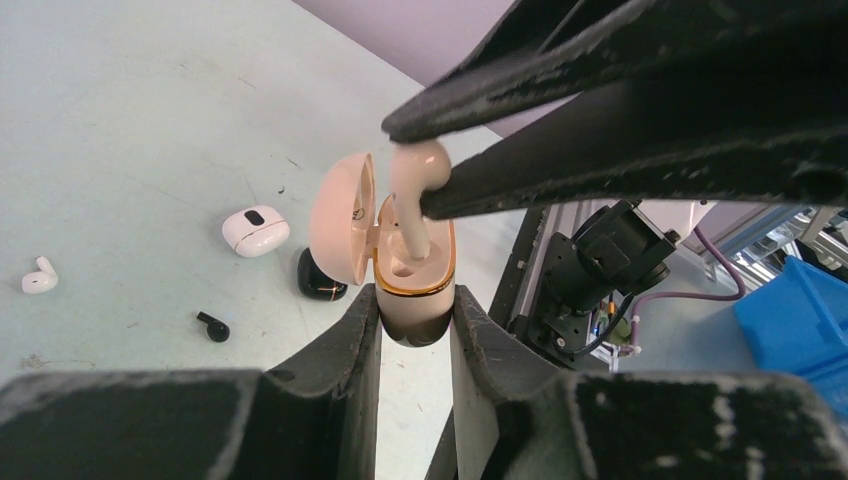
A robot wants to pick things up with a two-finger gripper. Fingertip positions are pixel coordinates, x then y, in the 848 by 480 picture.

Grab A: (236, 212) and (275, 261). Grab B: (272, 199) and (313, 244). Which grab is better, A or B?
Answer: A

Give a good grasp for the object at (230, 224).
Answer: [[212, 236], [293, 233]]

